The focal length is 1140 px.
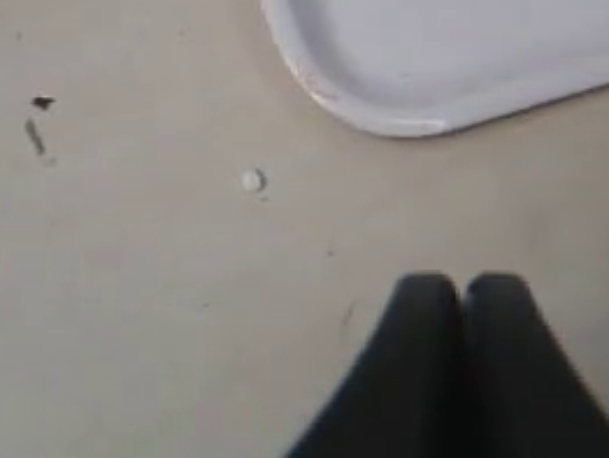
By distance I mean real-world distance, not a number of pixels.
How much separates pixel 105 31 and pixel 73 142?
0.029 metres

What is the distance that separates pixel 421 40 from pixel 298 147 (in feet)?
0.143

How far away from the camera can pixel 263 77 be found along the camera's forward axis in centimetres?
28.5

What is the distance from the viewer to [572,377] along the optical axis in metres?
0.096

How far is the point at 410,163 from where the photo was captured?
0.932 ft

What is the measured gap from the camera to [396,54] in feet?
0.948

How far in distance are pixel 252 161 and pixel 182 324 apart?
0.135ft

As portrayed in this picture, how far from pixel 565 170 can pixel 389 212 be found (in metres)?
0.048

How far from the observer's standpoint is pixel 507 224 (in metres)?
0.283

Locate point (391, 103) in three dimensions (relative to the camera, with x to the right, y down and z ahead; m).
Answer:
(0.021, -0.031, 0.282)

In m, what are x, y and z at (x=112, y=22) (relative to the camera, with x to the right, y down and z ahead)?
(-0.047, -0.050, 0.282)

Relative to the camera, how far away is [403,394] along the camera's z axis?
0.305 ft

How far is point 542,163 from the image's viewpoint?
289mm

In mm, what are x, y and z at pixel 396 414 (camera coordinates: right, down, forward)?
(7, 14, 90)

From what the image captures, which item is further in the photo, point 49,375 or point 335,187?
point 335,187

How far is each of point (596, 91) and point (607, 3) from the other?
0.087ft

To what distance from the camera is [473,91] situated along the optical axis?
28.8 centimetres

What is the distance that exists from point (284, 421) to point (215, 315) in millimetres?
28

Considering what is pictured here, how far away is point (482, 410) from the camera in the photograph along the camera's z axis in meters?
0.093
